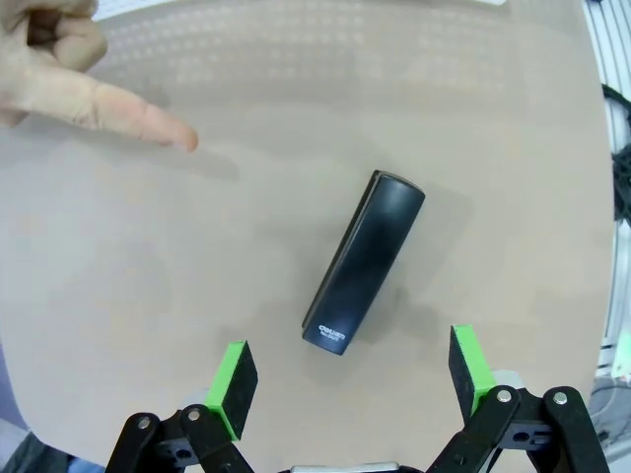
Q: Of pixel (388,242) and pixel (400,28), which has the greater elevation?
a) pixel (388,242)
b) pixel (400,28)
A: a)
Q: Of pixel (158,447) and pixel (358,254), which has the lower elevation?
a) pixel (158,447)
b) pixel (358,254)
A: b)
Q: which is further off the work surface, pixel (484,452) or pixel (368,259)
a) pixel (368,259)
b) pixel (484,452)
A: b)
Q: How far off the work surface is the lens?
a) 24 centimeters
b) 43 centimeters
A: a)
